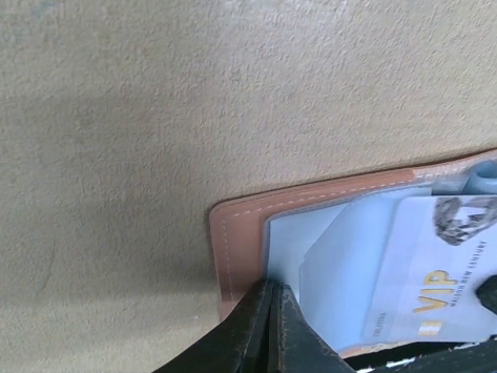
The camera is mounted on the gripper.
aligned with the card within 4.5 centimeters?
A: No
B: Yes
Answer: A
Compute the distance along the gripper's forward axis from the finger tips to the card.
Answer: 1.2 centimeters.
